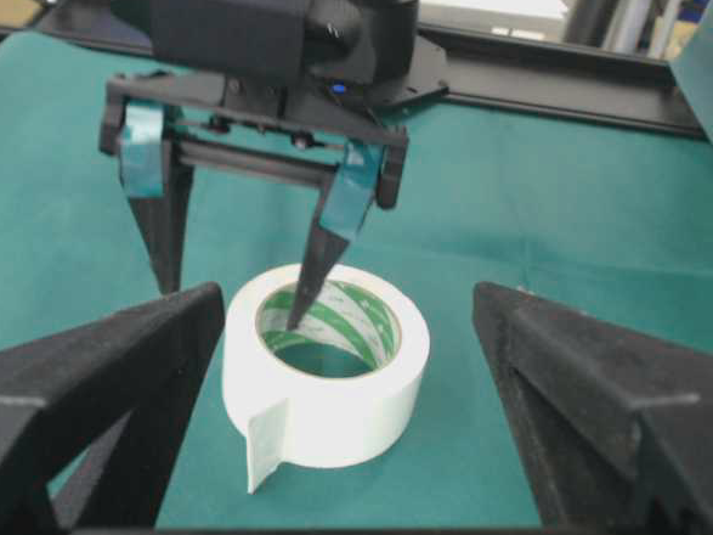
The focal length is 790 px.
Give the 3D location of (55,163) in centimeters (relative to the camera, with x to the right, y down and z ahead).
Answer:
(-22.1, -7.6, 58.1)

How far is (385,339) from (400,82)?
0.390m

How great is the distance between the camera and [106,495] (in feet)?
0.389

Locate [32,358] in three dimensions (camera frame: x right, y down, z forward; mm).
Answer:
(-43, 12, 105)

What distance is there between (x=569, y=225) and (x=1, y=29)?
54.9 cm

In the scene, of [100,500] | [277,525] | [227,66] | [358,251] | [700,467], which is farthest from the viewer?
[358,251]

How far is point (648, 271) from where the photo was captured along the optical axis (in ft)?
1.892

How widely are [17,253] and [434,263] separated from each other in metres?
0.272

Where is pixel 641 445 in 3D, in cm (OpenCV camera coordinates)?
(3.1, 1.9, 8.5)

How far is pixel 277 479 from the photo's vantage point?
39.0 cm

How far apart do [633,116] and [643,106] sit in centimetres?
3.3

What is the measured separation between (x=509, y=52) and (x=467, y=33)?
5.1 centimetres

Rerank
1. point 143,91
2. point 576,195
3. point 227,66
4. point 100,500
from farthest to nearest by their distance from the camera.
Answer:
point 576,195
point 143,91
point 227,66
point 100,500

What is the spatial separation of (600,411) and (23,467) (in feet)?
0.215

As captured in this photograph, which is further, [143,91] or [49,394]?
[143,91]

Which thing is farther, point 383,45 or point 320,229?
point 383,45

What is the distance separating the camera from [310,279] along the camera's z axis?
1.176 feet

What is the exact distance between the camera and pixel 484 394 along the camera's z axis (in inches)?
17.96

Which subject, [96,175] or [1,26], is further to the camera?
[1,26]

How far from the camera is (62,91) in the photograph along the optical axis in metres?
0.666

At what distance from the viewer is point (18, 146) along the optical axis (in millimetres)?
592

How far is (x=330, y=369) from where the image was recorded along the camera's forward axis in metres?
0.435

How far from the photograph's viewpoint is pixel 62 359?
4.11 inches
